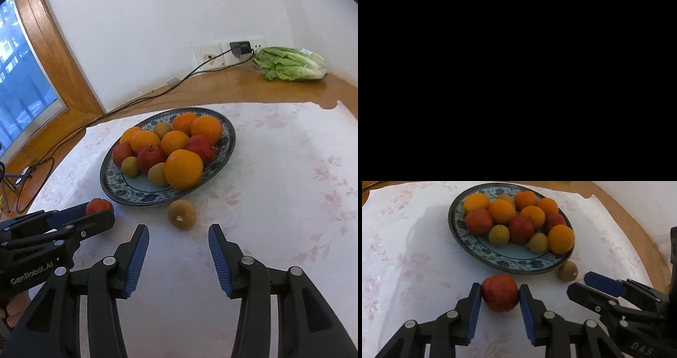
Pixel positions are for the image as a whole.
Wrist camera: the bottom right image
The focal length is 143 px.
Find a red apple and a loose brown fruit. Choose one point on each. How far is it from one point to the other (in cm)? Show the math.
Red apple: at (500, 293), depth ≈ 10.7 cm
Loose brown fruit: at (568, 270), depth ≈ 14.5 cm
Gap across the image ≈ 7.7 cm
Depth gap = 14.5 - 10.7 = 3.8 cm
Total distance = sqrt(gap across the image^2 + depth gap^2) = sqrt(7.7^2 + 3.8^2) = 8.6 cm
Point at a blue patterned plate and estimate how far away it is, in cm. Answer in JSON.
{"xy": [505, 263], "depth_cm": 14.9}
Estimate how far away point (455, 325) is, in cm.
7.1
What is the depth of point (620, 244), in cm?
22.7
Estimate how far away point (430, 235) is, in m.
0.16
